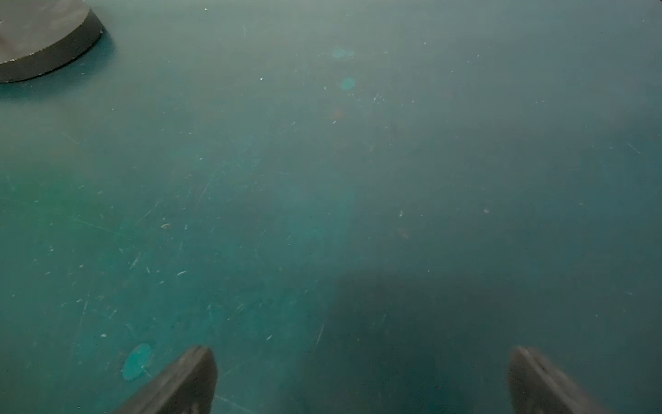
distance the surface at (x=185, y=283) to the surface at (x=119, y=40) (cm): 30
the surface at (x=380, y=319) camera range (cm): 16
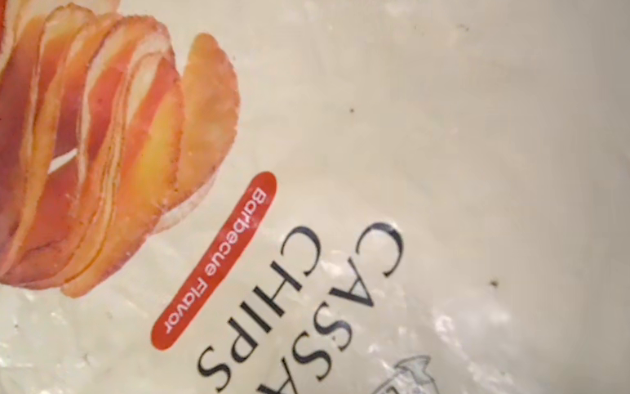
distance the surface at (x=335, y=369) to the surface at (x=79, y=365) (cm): 8
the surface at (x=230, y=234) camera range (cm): 14
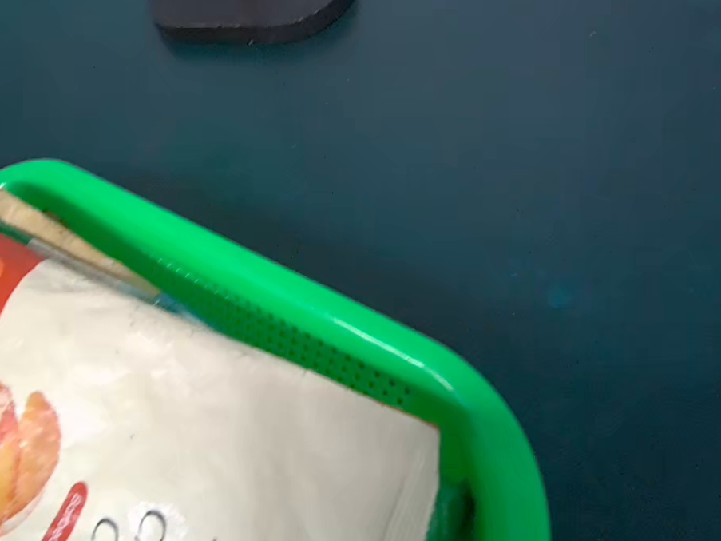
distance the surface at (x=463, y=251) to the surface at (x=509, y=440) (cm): 17
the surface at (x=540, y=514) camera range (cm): 20
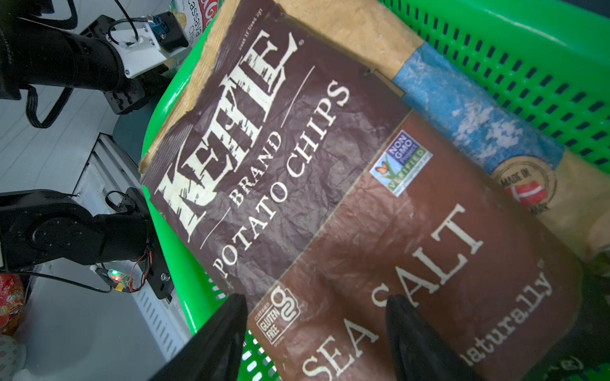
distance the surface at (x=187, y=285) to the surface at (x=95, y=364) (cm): 39
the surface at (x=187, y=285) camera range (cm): 16
